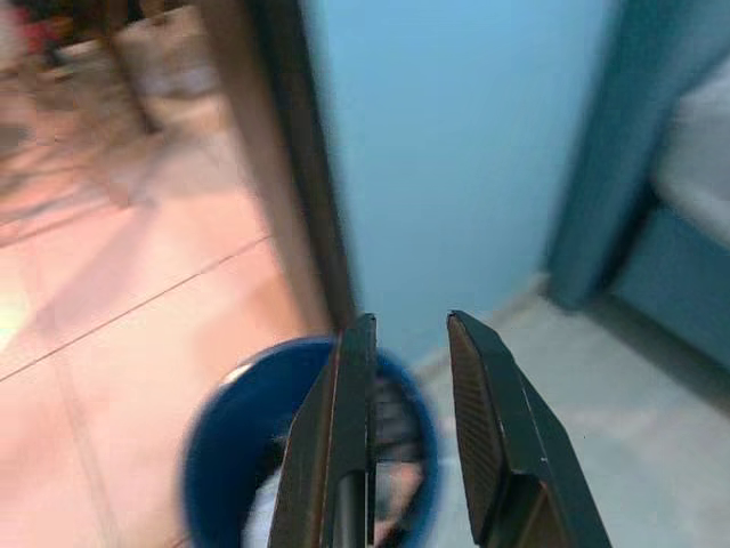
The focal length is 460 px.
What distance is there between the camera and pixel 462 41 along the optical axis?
0.427 m

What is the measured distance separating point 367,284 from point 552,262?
1.509ft

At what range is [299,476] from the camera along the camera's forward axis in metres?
0.066

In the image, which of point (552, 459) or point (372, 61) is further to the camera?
point (372, 61)

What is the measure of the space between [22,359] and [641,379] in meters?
1.236

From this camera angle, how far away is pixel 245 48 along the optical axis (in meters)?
0.371

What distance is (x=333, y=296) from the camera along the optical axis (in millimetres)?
580

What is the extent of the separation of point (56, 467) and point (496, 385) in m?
1.012

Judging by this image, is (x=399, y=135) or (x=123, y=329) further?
(x=123, y=329)

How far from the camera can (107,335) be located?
3.288ft

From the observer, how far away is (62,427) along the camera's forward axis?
881 millimetres

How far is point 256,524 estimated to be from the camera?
1.862 feet

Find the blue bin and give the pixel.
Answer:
[234, 446]

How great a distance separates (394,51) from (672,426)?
0.781m

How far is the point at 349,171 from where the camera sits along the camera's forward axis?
44.0cm

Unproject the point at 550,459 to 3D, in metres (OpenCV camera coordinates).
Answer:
(0.026, 0.027, 0.066)

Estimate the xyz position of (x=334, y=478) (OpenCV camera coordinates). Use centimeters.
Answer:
(-0.4, 2.9, 6.4)

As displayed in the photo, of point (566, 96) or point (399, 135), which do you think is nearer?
point (399, 135)
